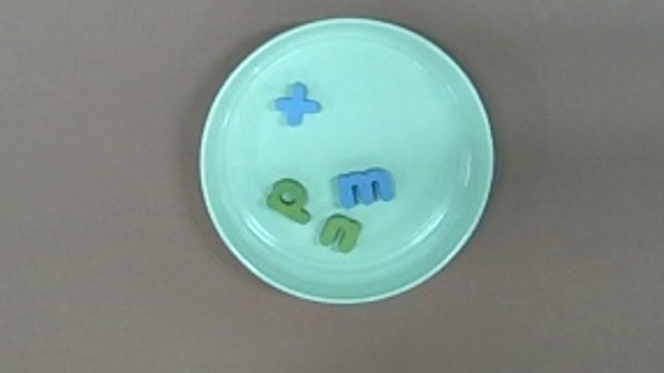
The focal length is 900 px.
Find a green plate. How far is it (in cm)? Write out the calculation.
Location: (348, 142)
Endpoints: (202, 161), (493, 161)
Apparent span = 493 - 202 = 291 px
Actual span ≈ 19.9 cm
Depth = focal length × actual span / apparent span = 900 × 19.9 / 291 = 61.5 cm
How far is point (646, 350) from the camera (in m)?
0.666
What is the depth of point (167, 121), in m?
0.634
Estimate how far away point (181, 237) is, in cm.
64.8
